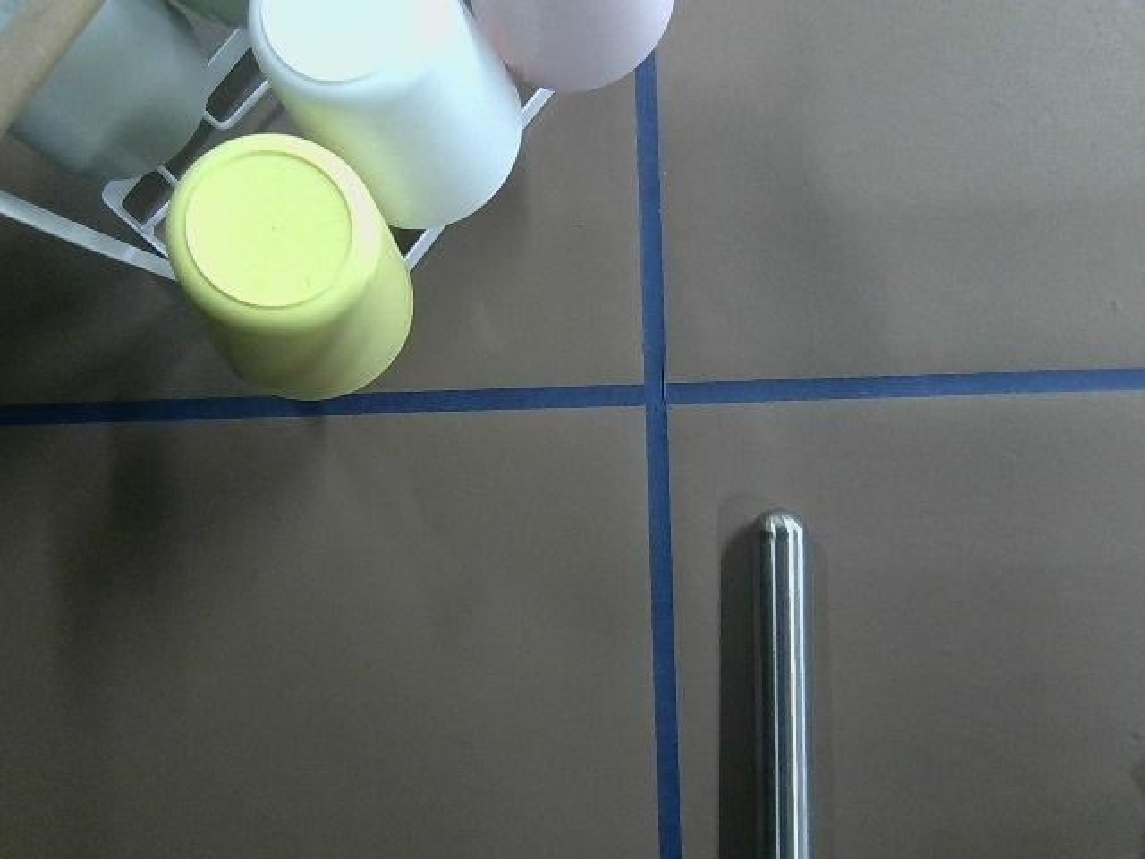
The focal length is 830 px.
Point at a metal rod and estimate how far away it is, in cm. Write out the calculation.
Position in the image: (780, 586)
Edges: (759, 685), (807, 685)
Apparent size = 807 − 759 = 48 px
Physical size ≈ 2.0 cm
Depth = focal length × physical size / apparent size = 830 × 2.0 / 48 = 34.6 cm
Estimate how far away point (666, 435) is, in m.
0.375
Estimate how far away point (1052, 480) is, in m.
0.368
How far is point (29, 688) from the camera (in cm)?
38.3
